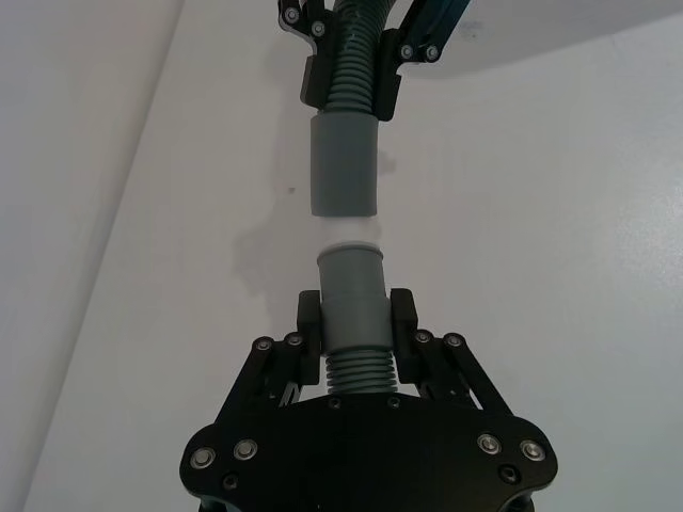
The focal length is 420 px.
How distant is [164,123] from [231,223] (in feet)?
0.380

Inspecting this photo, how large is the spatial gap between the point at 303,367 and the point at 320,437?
0.145 ft

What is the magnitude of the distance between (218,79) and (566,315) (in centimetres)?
30.2

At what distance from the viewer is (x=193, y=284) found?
10.23 inches

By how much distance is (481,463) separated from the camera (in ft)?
0.298

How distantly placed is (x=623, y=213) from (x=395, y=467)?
220mm

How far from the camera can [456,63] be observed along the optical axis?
0.304 metres

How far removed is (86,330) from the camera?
0.258 metres

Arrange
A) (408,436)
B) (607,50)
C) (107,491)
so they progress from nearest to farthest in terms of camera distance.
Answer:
(408,436), (107,491), (607,50)

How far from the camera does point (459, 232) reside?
24.7 cm

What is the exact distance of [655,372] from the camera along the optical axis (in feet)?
0.654

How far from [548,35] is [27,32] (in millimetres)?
347

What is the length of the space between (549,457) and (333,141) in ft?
0.381

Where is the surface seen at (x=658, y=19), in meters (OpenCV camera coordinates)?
(0.222, -0.166, 0.291)

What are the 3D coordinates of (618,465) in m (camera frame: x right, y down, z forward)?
(0.124, 0.093, 0.186)

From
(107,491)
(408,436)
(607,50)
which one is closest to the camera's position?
(408,436)

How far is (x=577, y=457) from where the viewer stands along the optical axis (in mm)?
190

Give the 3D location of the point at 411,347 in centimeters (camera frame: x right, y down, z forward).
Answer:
(2.4, 3.0, 14.1)

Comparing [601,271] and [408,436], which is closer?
[408,436]

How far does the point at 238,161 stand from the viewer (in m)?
0.296

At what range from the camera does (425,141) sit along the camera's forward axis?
0.278 meters

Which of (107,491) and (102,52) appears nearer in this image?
(107,491)
